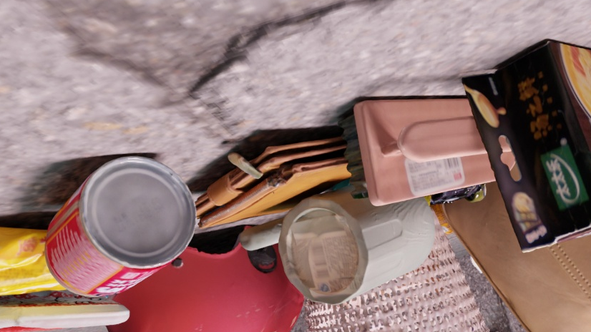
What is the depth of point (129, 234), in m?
0.36
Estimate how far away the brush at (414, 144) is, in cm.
43.1
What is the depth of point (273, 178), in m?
0.45
